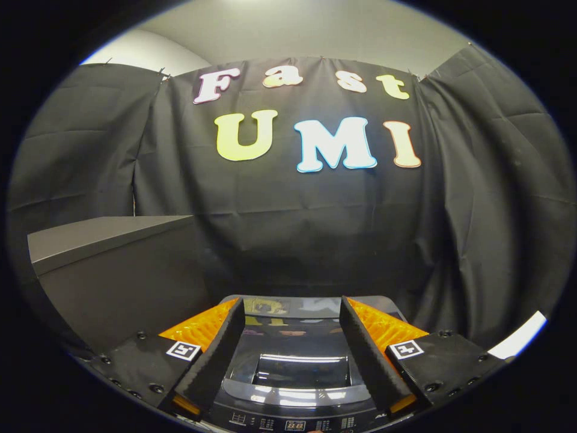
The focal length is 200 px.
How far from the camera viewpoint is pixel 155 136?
841mm

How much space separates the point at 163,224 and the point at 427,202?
101.4 centimetres

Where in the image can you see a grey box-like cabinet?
(110, 271)

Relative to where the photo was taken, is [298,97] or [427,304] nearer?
[427,304]

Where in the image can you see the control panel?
[293, 423]

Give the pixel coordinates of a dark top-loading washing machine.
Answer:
(290,361)

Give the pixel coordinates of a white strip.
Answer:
(518, 343)

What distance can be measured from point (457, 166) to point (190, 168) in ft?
4.21

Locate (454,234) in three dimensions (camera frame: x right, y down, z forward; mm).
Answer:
(667, 72, 579)

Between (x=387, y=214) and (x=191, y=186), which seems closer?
(x=387, y=214)

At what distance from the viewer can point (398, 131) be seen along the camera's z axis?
789 mm

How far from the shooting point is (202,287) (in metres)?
0.33

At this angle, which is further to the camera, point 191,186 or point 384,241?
point 191,186

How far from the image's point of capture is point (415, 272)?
0.83 metres

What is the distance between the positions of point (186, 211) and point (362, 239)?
85.9 cm

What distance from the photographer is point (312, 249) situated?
33.37 inches

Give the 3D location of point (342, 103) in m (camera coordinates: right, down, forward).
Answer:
(0.266, -0.659, 0.814)

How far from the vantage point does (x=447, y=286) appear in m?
0.62

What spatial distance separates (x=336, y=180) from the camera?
2.716ft

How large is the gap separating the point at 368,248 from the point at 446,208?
418 mm

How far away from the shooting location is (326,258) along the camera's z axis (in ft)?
2.77
